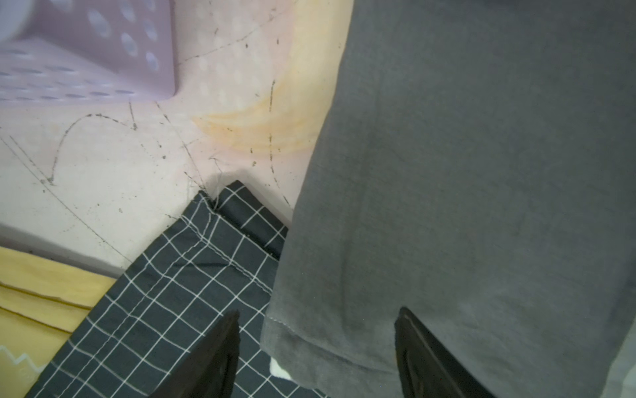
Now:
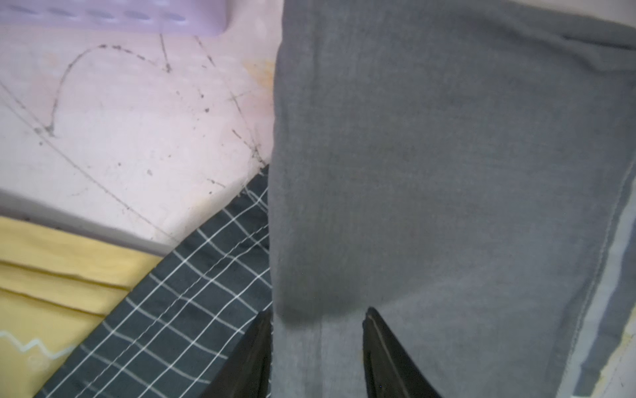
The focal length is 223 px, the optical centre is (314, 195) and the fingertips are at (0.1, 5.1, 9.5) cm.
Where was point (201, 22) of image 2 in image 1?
[150, 92]
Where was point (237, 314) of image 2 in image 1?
[180, 333]
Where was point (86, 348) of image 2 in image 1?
[55, 364]
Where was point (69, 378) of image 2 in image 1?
[43, 391]
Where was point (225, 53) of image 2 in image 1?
[177, 111]
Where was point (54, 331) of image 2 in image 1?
[38, 347]
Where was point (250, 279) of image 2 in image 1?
[188, 297]
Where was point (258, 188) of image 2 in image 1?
[190, 212]
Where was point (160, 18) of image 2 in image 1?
[117, 94]
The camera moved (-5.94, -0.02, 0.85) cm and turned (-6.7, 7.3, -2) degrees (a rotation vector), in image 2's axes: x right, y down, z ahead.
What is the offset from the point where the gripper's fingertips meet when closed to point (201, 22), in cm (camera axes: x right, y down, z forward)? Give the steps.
In image 1: (150, 92)
Lens distortion: small
Corrected for the turn = (150, 92) rotated by (6.7, -7.3, 2) degrees = (92, 36)
Disparity in x = 92 - 201 = -109 px
Pixels from centre = 92 - 314 = -222 px
Depth = (focal length × move right - pixels from centre × move ahead) / disparity = (223 × (-5.94) - (-222) × 0.85) / (-109) = (-1324.62 - (-188.7)) / (-109) = -1135.92 / (-109) = 10.4 cm
Right of the camera ≈ -5.3 cm
Down from the camera ≈ -7.6 cm
From the fingertips = (right, down, depth) - fingertips = (-5.3, -7.6, 10.4) - (0.1, 5.1, 9.5) = (-5.4, -12.7, 0.9) cm
If I closed now, would that point be between the fingertips? no
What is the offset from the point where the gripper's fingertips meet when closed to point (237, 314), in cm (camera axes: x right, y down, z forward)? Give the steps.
In image 1: (180, 333)
Lens distortion: small
Corrected for the turn = (180, 333) rotated by (6.7, -7.3, 2) degrees = (144, 304)
Disparity in x = 144 - 237 = -93 px
Pixels from centre = 144 - 314 = -170 px
Depth = (focal length × move right - pixels from centre × move ahead) / disparity = (223 × (-5.94) - (-170) × 0.85) / (-93) = (-1324.62 - (-144.5)) / (-93) = -1180.12 / (-93) = 12.7 cm
Right of the camera ≈ -4.4 cm
Down from the camera ≈ 6.3 cm
From the fingertips = (right, down, depth) - fingertips = (-4.4, 6.3, 12.7) - (0.1, 5.1, 9.5) = (-4.5, 1.2, 3.2) cm
If I closed now, would that point be between the fingertips? no
